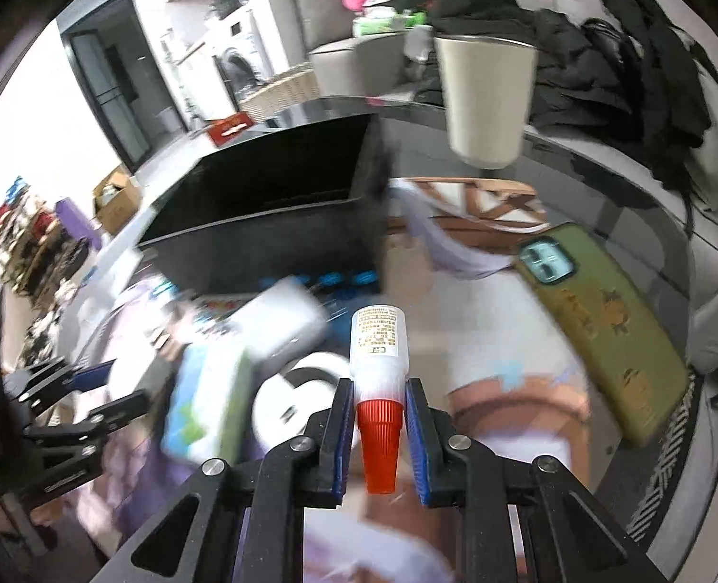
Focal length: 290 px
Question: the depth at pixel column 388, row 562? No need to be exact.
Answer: 9 cm

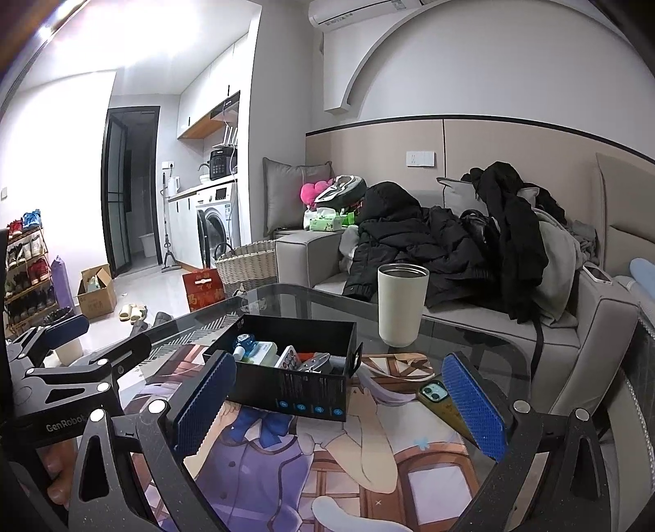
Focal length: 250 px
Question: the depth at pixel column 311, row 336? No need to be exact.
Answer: 36 cm

